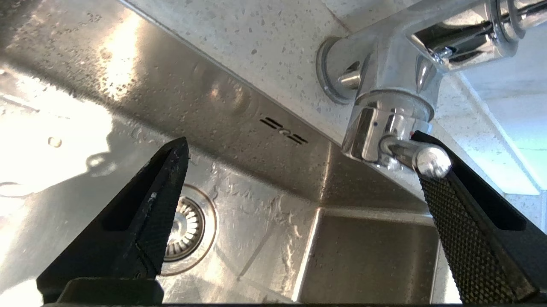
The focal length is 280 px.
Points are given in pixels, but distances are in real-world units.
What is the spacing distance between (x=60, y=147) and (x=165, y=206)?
27.5 centimetres

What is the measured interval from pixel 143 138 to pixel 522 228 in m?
0.347

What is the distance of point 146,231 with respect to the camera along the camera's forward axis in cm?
7.9

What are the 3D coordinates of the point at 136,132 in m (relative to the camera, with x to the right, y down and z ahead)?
(-0.166, -0.030, 0.331)

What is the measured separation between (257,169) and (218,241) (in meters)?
0.113

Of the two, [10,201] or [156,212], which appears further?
[10,201]

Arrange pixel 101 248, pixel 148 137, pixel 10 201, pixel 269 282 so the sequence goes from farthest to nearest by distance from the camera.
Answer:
pixel 269 282 > pixel 148 137 > pixel 10 201 > pixel 101 248

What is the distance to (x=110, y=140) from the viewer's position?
1.037 ft

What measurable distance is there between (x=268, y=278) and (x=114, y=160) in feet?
0.907

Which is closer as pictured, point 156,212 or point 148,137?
point 156,212

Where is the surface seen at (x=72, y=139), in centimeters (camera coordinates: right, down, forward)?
(-21.7, -2.0, 29.5)

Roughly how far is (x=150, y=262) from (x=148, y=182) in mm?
25

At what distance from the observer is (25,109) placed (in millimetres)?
273

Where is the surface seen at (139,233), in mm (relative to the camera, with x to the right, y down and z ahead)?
(-37, 20, 75)

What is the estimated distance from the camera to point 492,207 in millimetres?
84

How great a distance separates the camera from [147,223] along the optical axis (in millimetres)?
79

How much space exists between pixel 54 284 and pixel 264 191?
0.367 meters

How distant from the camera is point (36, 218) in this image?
27.7 centimetres

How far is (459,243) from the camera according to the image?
87mm

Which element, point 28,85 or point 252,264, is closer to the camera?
point 28,85

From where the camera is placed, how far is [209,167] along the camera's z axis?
37.9cm

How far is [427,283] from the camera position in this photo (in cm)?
34.4

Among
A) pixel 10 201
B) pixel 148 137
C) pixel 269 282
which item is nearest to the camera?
pixel 10 201
